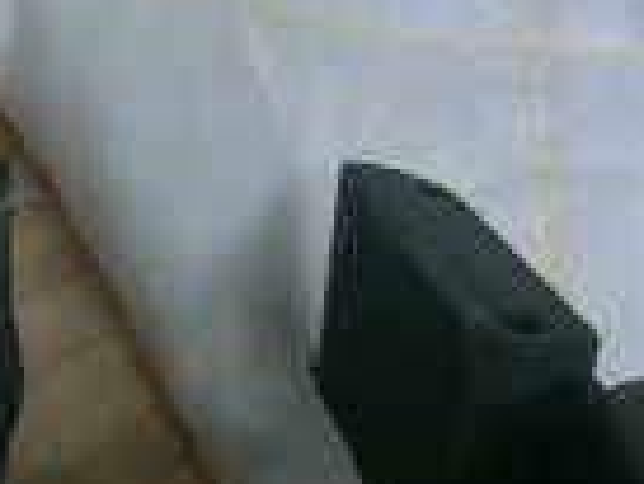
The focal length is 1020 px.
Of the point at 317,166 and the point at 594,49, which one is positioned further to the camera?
the point at 594,49

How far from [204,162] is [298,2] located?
0.093 feet

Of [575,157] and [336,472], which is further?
[575,157]

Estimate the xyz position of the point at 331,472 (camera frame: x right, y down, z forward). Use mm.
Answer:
(0, 23, 105)

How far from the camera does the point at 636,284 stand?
0.137 m

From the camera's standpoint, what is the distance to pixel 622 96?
5.80 inches

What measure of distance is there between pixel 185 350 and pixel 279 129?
0.032 m

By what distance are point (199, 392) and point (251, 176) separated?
0.028m

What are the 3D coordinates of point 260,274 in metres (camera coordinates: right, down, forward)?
(-0.007, 0.004, 0.116)

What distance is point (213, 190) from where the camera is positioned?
0.120 meters

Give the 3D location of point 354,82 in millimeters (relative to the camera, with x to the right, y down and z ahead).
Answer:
(3, -20, 134)

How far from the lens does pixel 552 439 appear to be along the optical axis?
7.7 cm

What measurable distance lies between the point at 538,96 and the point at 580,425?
7.3cm

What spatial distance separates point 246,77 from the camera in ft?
0.420

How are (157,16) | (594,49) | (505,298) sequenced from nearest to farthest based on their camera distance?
(505,298) → (157,16) → (594,49)

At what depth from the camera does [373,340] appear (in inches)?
3.56

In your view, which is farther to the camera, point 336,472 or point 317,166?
point 317,166

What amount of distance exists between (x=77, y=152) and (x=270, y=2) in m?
0.036

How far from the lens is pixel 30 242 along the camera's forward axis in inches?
4.38

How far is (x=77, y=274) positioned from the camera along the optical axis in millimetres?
112

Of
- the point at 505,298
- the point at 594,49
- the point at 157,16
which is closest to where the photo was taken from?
the point at 505,298

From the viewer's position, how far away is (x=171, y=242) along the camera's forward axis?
0.375 feet
